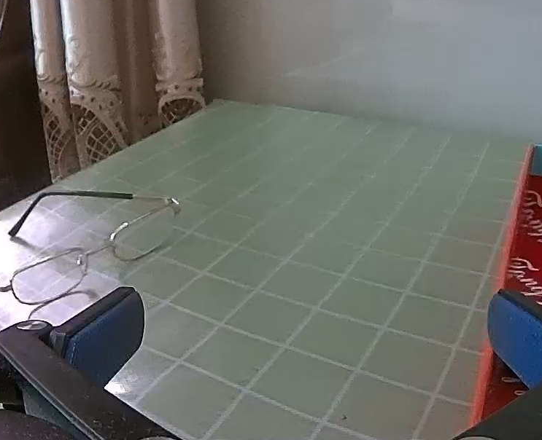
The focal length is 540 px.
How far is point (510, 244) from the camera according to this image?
8.54 inches

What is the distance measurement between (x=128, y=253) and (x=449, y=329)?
196 millimetres

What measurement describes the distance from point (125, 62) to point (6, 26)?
209 mm

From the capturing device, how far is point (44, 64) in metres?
0.594

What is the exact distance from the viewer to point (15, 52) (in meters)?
0.668

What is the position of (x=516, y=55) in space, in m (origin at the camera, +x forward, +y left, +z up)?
(0.466, -0.235, 0.155)

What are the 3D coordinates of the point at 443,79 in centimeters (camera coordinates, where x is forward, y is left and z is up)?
(51.7, -17.3, 14.1)

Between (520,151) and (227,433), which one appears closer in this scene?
(227,433)

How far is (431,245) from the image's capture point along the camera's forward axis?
32.4 centimetres

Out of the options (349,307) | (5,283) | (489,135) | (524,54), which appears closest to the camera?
(349,307)

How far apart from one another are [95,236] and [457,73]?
0.375 metres

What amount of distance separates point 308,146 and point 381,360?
27.4 cm

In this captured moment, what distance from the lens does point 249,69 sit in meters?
0.638

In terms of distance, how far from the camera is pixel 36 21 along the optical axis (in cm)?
57.2

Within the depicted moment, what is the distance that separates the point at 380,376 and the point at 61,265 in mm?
203

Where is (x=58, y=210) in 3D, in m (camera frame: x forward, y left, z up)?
(0.384, 0.158, 0.004)

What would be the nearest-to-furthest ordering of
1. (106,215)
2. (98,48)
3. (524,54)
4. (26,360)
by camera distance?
(26,360) → (106,215) → (524,54) → (98,48)

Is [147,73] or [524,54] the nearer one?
[524,54]

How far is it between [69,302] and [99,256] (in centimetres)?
4.9

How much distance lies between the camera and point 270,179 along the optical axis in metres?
0.423

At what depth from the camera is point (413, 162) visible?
43.5 cm

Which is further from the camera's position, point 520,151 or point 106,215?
point 520,151

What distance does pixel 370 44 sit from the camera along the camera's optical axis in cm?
54.5
